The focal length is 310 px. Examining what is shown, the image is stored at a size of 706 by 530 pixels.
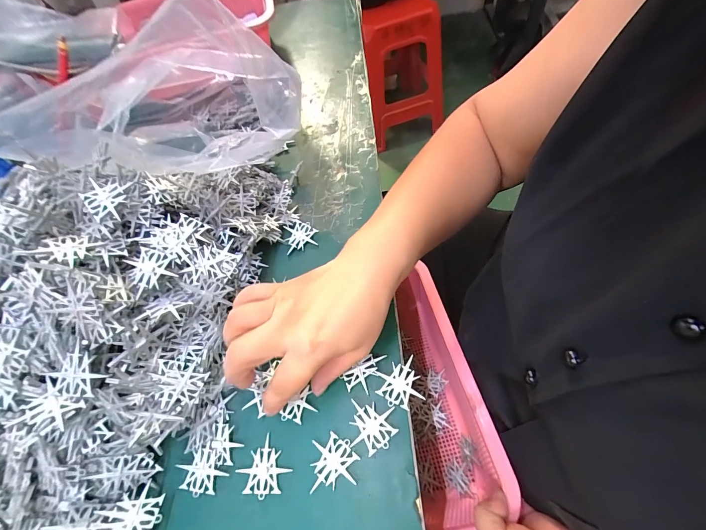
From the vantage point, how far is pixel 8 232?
240 mm

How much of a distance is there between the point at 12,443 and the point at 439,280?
469mm

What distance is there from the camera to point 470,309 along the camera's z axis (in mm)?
360

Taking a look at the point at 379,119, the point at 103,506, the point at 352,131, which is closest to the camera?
the point at 103,506

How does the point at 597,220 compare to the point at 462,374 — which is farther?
the point at 462,374

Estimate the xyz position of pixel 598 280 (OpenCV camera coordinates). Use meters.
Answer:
(0.127, 0.008, 0.162)

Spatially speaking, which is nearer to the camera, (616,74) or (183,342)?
(616,74)

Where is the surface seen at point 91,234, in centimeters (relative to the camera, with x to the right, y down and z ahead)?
(-20.5, -2.4, 24.9)

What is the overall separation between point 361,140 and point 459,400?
13.52 inches

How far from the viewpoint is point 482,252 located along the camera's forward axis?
48.8cm

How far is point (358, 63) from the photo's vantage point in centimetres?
49.3

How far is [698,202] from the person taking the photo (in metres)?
0.136

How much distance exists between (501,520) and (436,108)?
1466mm

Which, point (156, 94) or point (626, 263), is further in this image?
point (156, 94)

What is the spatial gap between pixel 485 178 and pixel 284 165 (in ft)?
0.801

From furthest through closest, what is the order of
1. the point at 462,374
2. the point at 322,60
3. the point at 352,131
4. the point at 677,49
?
the point at 322,60 → the point at 352,131 → the point at 462,374 → the point at 677,49

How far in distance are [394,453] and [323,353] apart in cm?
9.6

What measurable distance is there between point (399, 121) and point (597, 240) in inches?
52.62

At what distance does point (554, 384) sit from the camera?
7.03 inches

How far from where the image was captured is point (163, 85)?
418 millimetres

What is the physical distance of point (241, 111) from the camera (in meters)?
0.439

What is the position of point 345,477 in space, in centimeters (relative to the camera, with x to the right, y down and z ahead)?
(-0.5, 15.3, 22.6)

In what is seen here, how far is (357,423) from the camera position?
0.241 meters
